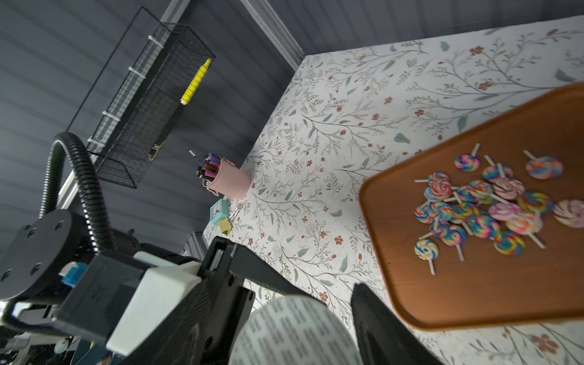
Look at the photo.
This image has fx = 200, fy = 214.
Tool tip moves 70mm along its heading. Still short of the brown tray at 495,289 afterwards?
Yes.
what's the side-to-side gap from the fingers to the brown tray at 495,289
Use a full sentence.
For the fingers to line up with the brown tray at 495,289, the hand should shift 24.1cm right.
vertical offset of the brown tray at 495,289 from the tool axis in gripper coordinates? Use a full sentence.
The TCP, moving up or down in gripper coordinates to center on the brown tray at 495,289, needs to go 12.1cm down.
